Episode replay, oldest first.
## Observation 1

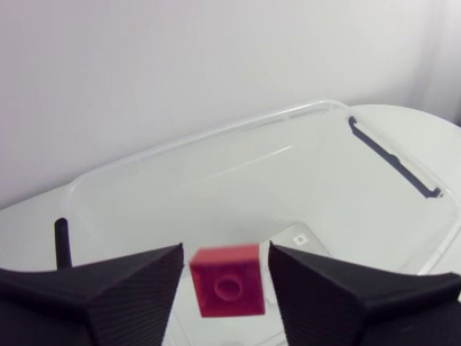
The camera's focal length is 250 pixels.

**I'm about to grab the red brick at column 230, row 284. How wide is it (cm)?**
2.6 cm

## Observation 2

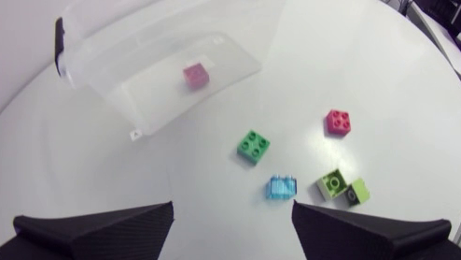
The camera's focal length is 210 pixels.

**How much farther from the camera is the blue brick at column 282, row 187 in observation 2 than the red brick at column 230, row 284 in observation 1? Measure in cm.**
14.5 cm

